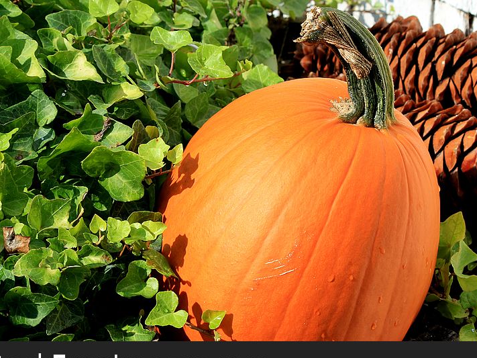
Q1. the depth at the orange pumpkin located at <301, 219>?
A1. 81.7 cm

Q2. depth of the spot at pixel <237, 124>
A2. 89.0 cm

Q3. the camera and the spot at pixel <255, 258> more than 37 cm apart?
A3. yes

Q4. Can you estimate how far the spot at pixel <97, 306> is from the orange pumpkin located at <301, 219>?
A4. 22.1 cm

